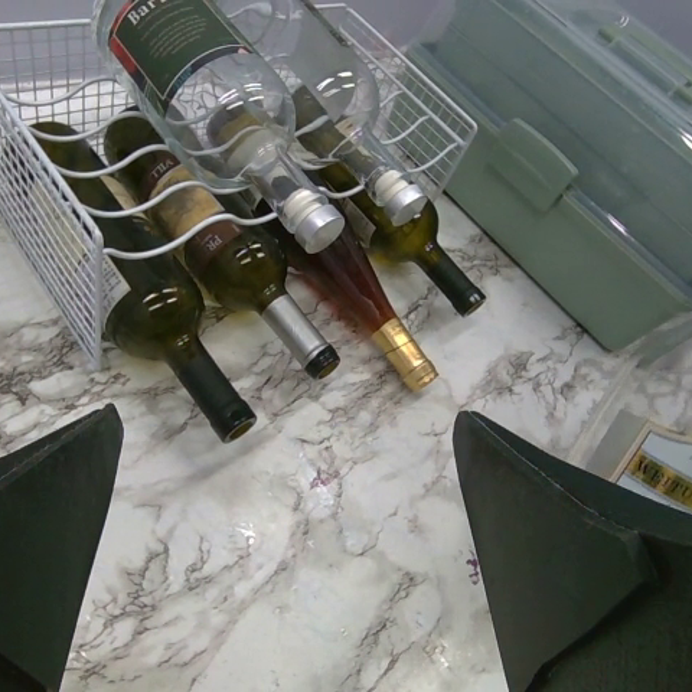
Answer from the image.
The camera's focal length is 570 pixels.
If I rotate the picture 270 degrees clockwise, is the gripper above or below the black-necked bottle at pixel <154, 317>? above
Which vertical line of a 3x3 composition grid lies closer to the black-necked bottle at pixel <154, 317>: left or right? left
